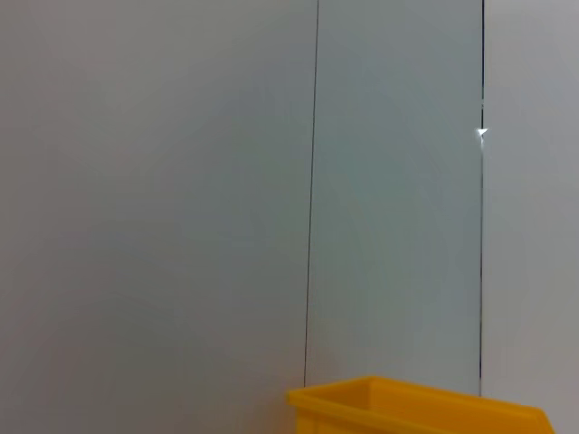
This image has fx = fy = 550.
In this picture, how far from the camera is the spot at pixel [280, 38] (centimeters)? 53.5 cm
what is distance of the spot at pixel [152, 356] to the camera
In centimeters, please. 46.0 cm
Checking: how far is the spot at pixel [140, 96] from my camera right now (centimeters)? 44.0 cm
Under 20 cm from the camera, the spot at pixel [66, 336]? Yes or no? no
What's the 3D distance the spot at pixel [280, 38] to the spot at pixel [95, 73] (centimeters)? 19.4 cm
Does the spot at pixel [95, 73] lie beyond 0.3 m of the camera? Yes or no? yes
